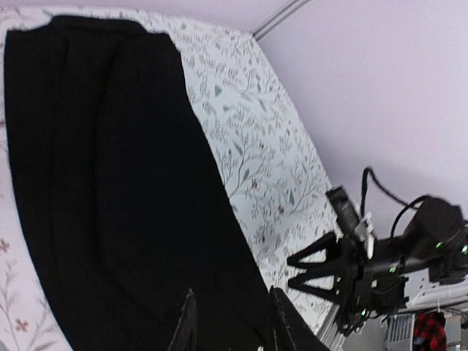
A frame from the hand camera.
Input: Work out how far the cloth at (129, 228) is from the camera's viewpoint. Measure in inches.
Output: 9.7 inches.
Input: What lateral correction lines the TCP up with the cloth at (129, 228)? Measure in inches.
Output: Left by 4.3 inches.
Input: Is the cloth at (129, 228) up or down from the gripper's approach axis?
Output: Down.
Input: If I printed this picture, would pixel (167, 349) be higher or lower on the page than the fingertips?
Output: Lower.
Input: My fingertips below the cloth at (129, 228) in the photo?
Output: Yes.
